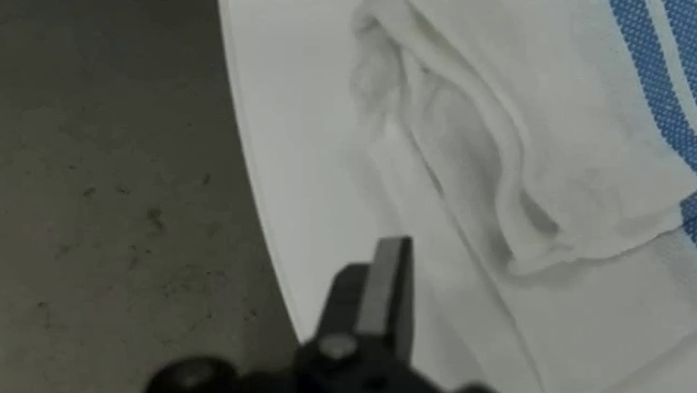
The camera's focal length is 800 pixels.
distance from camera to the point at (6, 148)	100.5 centimetres
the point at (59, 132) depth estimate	100.1 centimetres
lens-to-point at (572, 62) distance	24.6 centimetres
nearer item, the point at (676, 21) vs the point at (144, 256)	the point at (676, 21)
